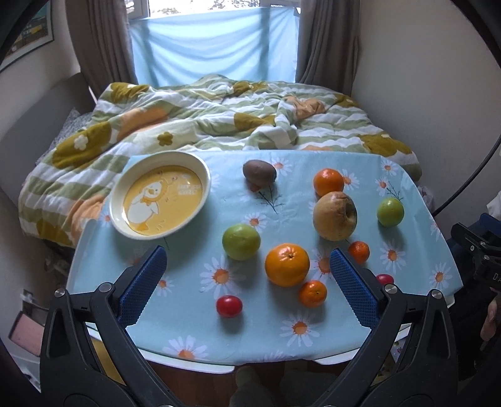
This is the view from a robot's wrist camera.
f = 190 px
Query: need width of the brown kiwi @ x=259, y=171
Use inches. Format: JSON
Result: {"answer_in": 2.5}
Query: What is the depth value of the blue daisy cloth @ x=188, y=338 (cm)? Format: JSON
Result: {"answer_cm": 18.6}
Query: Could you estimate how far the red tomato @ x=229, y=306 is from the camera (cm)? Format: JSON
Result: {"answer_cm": 19.9}
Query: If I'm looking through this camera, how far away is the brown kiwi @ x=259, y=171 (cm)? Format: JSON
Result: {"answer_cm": 33.3}
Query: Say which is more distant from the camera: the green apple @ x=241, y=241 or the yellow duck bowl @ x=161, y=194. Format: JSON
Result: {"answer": "yellow duck bowl"}
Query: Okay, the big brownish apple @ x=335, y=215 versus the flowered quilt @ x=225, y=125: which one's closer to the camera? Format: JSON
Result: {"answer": "big brownish apple"}
